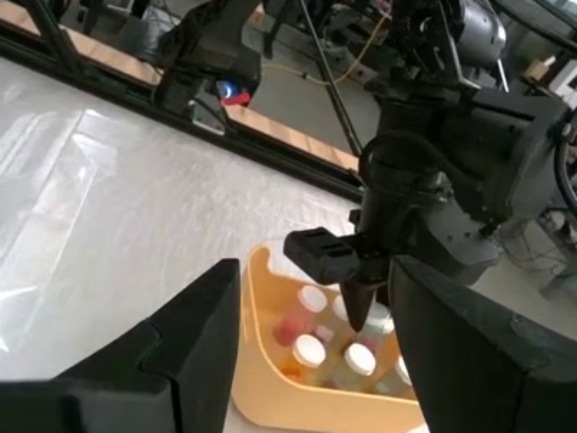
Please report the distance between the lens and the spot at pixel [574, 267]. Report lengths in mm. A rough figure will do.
3074
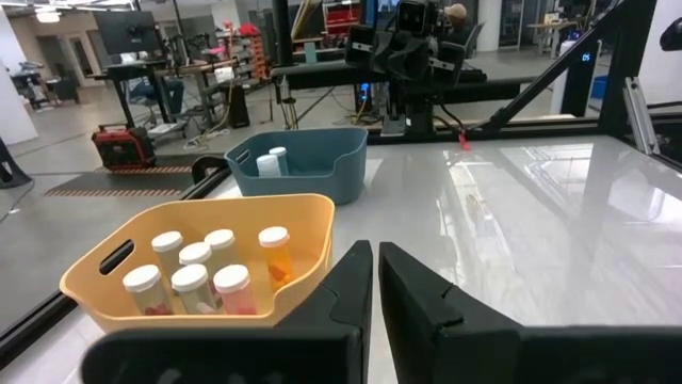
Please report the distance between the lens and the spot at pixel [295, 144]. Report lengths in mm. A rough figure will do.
642
